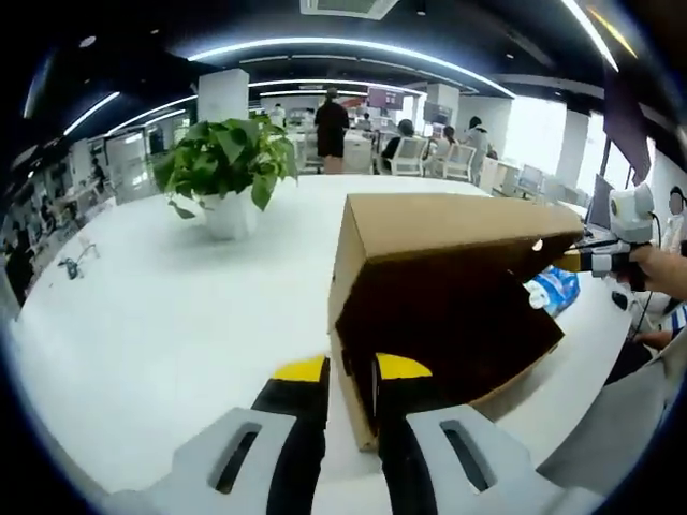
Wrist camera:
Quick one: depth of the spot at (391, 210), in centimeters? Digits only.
11.9

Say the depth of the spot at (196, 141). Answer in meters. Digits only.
0.329

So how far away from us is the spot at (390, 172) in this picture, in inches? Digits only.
105.3

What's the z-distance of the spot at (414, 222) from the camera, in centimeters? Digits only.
11.4

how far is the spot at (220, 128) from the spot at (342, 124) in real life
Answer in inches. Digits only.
101.1

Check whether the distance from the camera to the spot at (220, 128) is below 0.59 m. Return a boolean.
True

